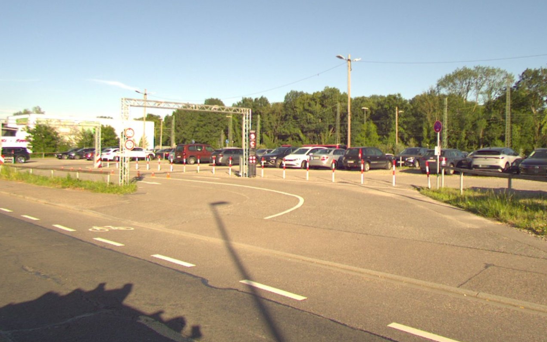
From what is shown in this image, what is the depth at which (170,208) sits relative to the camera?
12708 millimetres

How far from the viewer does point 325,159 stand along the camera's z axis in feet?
91.6

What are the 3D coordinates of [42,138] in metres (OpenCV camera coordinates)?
(-33.68, -4.75, 65.59)

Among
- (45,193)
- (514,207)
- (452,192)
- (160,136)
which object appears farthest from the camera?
(160,136)

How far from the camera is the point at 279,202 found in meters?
13.4

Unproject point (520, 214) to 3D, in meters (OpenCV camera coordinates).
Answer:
(5.46, 0.95, 9.21)

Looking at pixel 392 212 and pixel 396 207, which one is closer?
pixel 392 212

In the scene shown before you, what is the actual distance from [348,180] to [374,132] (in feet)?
119

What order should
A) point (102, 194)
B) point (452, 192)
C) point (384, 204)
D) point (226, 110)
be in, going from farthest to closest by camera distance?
point (226, 110)
point (102, 194)
point (452, 192)
point (384, 204)

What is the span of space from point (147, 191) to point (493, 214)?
1245 centimetres

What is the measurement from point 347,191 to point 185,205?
19.6 feet

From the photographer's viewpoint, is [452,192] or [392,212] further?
[452,192]

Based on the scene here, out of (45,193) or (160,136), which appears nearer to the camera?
(45,193)

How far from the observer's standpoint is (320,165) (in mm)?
28075

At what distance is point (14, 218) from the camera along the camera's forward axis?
1100cm

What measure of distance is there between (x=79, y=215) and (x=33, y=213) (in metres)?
1.15

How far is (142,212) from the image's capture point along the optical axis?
39.7 feet

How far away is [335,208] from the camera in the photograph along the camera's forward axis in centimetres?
1172

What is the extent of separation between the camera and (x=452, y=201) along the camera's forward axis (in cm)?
1243

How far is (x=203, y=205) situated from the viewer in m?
13.5

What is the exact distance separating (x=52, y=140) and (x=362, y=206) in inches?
2563

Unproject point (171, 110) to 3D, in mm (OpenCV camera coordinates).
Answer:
(-4462, -2602, 19212)

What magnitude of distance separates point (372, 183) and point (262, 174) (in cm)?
940
